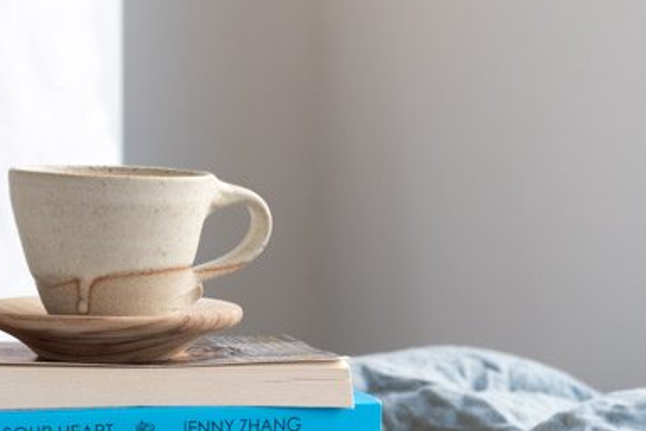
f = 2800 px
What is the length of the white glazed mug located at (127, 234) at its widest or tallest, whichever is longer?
around 95 millimeters

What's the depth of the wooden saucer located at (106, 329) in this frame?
around 1054 millimeters

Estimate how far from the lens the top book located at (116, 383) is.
around 1050 millimeters

